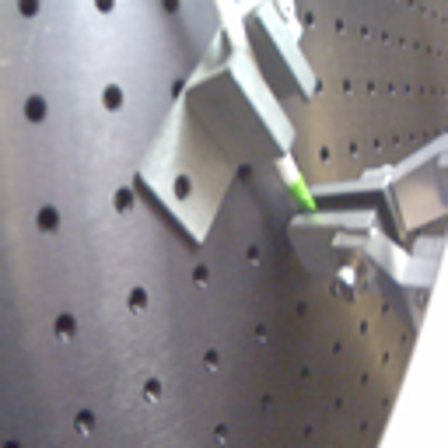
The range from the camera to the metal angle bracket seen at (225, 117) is 5in.
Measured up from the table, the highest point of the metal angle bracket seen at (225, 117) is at 1in.
